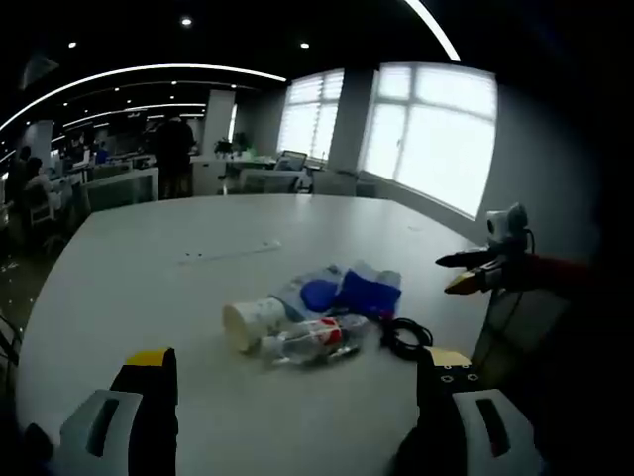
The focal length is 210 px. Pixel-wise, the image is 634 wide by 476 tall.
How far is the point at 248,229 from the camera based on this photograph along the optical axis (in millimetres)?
631

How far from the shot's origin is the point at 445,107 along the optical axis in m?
1.563

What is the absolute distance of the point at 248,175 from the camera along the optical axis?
113.6cm

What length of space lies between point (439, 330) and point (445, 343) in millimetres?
38

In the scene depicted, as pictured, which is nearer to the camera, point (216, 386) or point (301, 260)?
point (216, 386)

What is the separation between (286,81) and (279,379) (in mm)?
5091

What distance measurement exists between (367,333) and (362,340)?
0.067 ft

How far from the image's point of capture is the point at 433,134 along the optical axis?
180.9 cm

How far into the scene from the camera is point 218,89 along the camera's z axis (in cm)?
368.6

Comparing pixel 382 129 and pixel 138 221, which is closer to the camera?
pixel 138 221

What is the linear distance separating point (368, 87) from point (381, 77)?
0.271 m

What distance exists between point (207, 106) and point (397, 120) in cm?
439.8

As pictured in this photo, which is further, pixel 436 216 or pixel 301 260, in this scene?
pixel 436 216

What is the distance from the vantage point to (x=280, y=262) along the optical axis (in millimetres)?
507

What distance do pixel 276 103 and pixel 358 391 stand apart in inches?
208.01

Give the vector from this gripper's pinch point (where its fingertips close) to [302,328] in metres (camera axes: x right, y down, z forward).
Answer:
(-0.010, 0.065, 0.171)

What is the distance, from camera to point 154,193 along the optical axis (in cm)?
82.9

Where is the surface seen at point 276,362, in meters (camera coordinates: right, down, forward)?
(-0.051, 0.167, 0.279)

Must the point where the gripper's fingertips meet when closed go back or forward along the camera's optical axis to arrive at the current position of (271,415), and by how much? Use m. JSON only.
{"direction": "forward", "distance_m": 0.080}

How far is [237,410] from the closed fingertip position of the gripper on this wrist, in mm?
195

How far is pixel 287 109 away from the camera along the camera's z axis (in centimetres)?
386.2

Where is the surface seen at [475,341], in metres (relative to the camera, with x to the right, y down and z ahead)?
(0.380, 0.211, 0.339)

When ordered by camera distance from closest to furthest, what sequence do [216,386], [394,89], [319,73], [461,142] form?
[216,386] < [461,142] < [394,89] < [319,73]

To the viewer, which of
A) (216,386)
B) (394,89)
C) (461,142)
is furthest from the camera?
(394,89)

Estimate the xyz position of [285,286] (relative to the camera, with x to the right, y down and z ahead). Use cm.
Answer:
(-5.2, 7.5, 43.3)

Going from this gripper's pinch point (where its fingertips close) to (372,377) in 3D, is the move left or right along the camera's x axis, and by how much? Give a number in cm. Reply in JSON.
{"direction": "right", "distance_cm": 9.9}

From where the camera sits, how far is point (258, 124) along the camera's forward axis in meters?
4.758
